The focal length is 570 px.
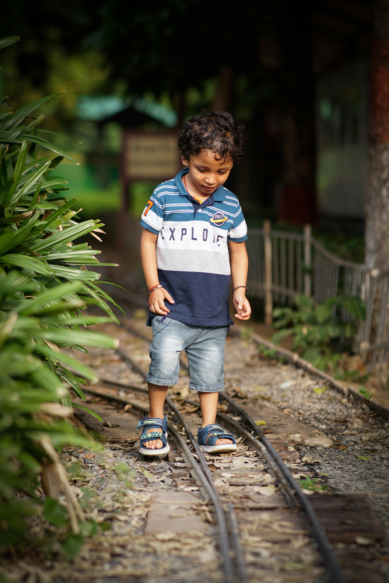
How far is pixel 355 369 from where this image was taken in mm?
6203

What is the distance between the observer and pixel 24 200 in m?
3.70

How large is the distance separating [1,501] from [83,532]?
45 cm

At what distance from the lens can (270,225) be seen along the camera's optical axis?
31.1ft

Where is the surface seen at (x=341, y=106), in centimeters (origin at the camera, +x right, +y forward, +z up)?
(419, 1633, 528)

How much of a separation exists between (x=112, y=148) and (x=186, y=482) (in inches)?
2308

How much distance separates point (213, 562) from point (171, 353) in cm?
140

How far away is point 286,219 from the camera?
1299 centimetres

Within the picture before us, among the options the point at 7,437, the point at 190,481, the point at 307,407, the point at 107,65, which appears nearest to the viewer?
the point at 7,437

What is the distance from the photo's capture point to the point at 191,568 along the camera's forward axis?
8.02ft

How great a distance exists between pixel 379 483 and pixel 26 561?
2.03 meters

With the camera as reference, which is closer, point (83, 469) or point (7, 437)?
point (7, 437)

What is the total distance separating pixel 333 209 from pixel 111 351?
36.2ft

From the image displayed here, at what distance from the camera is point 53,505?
265 centimetres

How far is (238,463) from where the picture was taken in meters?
3.64

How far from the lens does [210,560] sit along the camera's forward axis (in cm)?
250

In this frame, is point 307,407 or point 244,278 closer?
point 244,278

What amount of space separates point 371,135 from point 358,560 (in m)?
5.10

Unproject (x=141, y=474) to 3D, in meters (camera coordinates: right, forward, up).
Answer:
(-0.33, 3.55, -1.13)

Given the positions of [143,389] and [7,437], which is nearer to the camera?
[7,437]

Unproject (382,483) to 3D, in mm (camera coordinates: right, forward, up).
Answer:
(1108, 3385, -1131)

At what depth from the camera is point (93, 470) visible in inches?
141

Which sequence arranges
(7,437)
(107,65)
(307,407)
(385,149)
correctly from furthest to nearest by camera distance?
(107,65) → (385,149) → (307,407) → (7,437)
